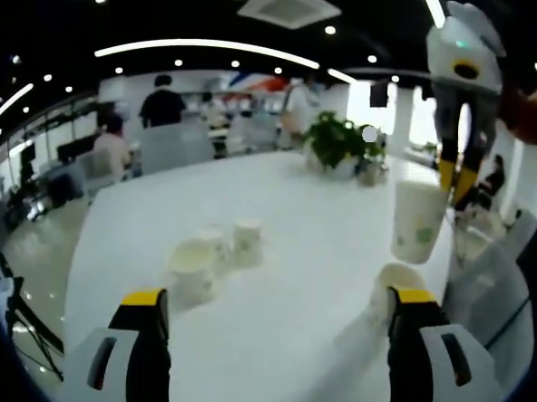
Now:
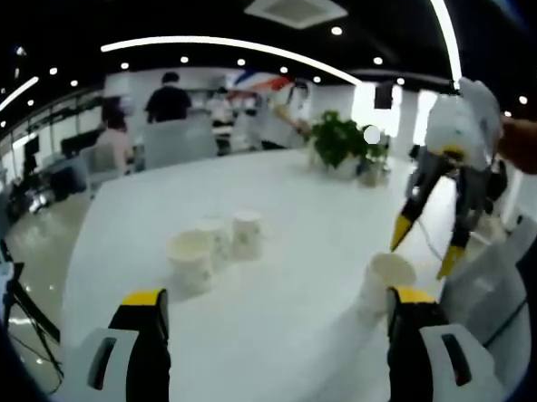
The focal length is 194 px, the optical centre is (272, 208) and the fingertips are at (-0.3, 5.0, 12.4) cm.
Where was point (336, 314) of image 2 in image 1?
[342, 322]
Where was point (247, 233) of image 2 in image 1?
[248, 240]
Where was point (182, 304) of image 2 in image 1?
[185, 314]
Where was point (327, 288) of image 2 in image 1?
[331, 294]
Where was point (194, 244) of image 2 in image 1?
[196, 255]
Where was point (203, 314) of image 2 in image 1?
[207, 324]
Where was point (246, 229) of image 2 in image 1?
[247, 236]
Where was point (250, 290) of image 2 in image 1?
[254, 298]
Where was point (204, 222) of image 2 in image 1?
[204, 230]
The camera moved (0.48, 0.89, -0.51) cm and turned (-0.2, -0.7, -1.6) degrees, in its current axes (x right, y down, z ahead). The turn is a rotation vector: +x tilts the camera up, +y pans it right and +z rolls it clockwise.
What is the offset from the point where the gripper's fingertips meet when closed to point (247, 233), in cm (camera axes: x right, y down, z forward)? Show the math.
In image 1: (248, 240)
Lens distortion: small
With the camera's turn undone = (248, 240) rotated by (0.2, 0.7, 1.6) degrees = (250, 239)
Shift in y = 239 - 233 = 6 px, too small to triangulate
Depth ~ 33.5 cm
Right of the camera = (x - centre x) * depth / focal length = (247 - 272) * 33.5 / 194 = -4.3 cm
Down from the camera = (y - centre y) * depth / focal length = (233 - 208) * 33.5 / 194 = 4.3 cm
From the fingertips = (right, down, depth) - fingertips = (-4.3, 4.3, 33.5) - (-0.3, 5.0, 12.4) = (-4.0, -0.7, 21.1) cm
Between the fingers? no
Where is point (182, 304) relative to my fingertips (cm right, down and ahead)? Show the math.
In image 1: (185, 314)
Lens distortion: too large to triangulate
Depth ~ 24.9 cm
Right of the camera ~ -13.9 cm
Down from the camera ~ 15.0 cm
From the fingertips = (right, down, depth) - fingertips = (-13.9, 15.0, 24.9) - (-0.3, 5.0, 12.4) = (-13.6, 10.0, 12.5) cm
Between the fingers? no
